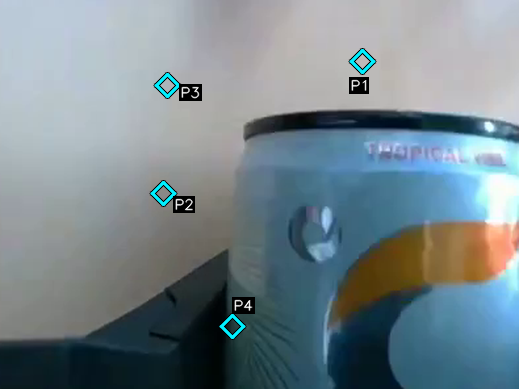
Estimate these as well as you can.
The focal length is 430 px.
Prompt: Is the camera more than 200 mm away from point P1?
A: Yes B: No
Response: B: No

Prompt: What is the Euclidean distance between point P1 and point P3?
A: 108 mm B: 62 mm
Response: B: 62 mm

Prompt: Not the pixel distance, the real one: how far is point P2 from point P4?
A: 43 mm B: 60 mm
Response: B: 60 mm

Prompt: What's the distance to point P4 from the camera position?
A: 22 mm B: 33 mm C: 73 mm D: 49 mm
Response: C: 73 mm

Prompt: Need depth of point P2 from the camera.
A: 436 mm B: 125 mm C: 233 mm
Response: B: 125 mm

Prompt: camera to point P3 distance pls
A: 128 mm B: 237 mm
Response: A: 128 mm

